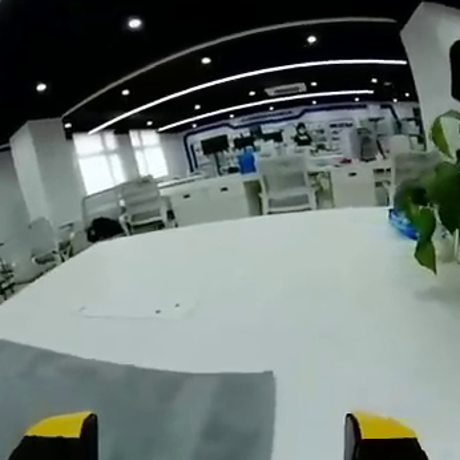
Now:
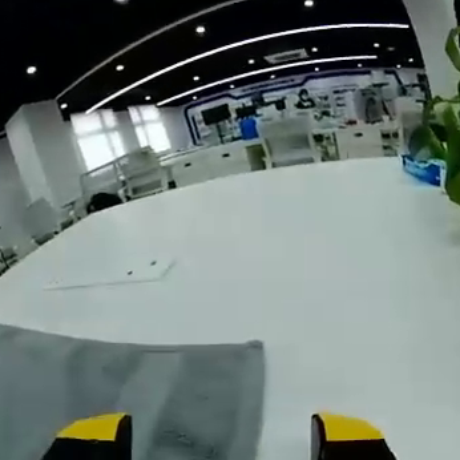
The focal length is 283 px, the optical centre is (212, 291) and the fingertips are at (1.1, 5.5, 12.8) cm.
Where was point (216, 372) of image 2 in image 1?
[239, 393]
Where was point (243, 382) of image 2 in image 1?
[260, 400]
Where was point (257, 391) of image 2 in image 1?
[270, 406]
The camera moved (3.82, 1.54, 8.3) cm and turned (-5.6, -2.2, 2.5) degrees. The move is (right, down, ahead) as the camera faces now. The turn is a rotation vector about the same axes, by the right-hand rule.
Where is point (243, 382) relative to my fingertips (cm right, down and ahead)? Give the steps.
Same point in image 1: (260, 400)
Lens distortion: small
With the camera's turn undone = (260, 400) rotated by (5.6, 2.2, -2.5) degrees = (274, 368)
Disparity in x = 274 - 243 = 31 px
Pixels from centre = 274 - 212 = 62 px
Depth = (focal length * move right - pixels from centre * move ahead) / disparity = (283 * 3.82 - 62 * 8.3) / 31 = (1081.06 - 514.6) / 31 = 566.46 / 31 = 18.3 cm
Right of the camera: about 2.1 cm
Down from the camera: about 6.1 cm
Offset = (right, down, depth) - fingertips = (2.1, 6.1, 18.3) - (1.1, 5.5, 12.8) = (1.0, 0.6, 5.5) cm
Would the fingertips close on that exact spot? no
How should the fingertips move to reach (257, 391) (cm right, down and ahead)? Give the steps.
Same point in image 1: (270, 406)
Lens distortion: too large to triangulate
Estimated depth: about 16.4 cm
Right of the camera: about 2.7 cm
Down from the camera: about 6.1 cm
Offset = (right, down, depth) - fingertips = (2.7, 6.1, 16.4) - (1.1, 5.5, 12.8) = (1.6, 0.6, 3.6) cm
Would the fingertips close on that exact spot? no
